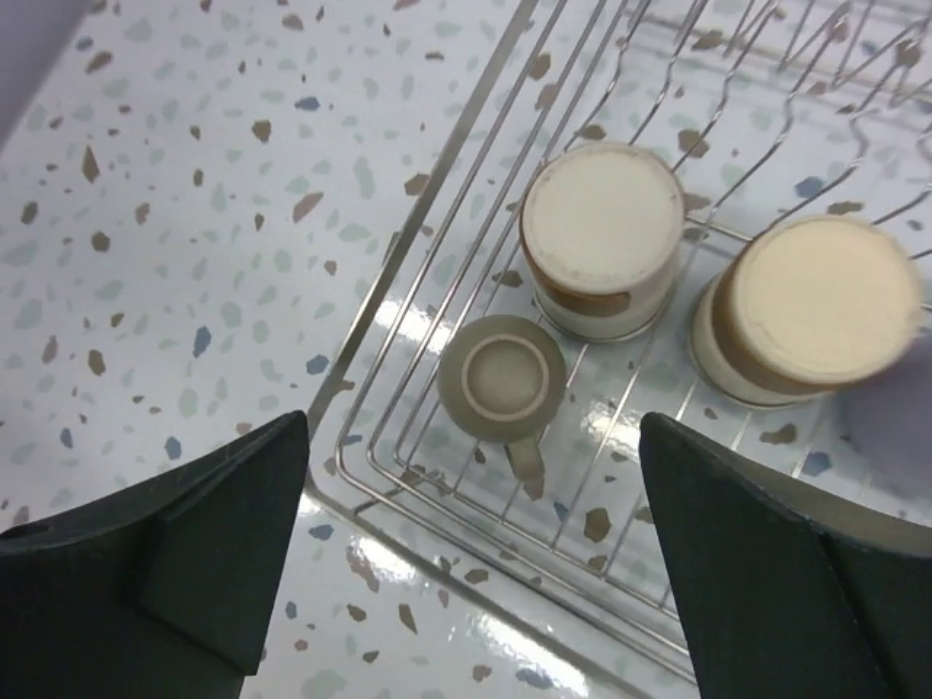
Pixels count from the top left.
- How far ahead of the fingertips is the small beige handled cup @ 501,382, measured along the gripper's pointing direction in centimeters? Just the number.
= 7.7
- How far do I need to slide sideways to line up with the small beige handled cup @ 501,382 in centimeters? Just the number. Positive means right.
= 1.2
